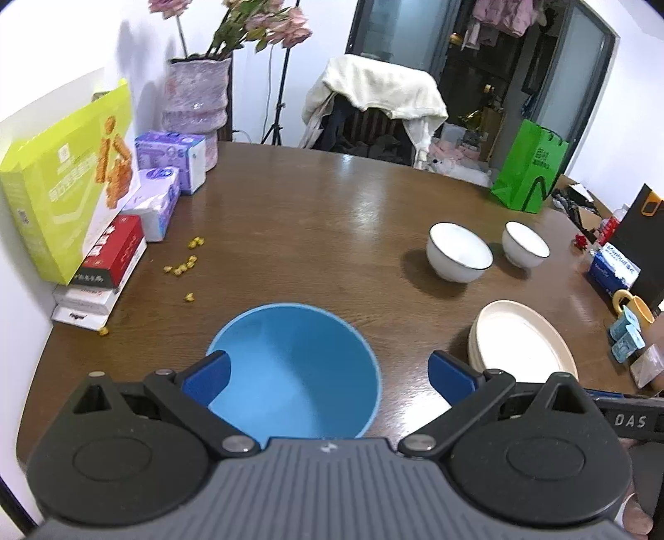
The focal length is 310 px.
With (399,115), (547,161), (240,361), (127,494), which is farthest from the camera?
(399,115)

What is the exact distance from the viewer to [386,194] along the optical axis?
694 mm

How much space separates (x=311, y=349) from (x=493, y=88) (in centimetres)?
471.2

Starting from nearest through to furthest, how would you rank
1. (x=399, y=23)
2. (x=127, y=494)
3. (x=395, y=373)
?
(x=127, y=494)
(x=395, y=373)
(x=399, y=23)

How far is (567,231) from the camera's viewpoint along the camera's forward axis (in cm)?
88.4

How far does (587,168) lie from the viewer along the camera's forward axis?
2.279 meters

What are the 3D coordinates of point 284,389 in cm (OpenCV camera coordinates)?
(-4.9, 11.8, 31.1)

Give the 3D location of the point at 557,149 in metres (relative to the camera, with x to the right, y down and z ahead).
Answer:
(0.715, -0.400, 0.725)

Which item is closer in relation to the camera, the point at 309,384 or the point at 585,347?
the point at 309,384

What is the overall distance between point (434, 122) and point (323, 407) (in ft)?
5.316

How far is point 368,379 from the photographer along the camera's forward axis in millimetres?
274

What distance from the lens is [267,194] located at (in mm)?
591

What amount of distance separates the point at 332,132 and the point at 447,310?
123.8 cm

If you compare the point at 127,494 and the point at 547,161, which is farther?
the point at 547,161

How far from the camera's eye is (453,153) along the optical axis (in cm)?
346.6

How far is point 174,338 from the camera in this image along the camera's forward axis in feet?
1.077

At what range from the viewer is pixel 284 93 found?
1651 millimetres

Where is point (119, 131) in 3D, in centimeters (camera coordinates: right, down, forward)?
(-28.3, -19.4, 31.0)

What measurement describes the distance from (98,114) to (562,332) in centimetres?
81.6

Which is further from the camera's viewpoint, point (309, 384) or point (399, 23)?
point (399, 23)

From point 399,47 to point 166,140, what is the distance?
6.639 feet

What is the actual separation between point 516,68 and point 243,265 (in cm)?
479.8

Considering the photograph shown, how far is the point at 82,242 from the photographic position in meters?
0.288
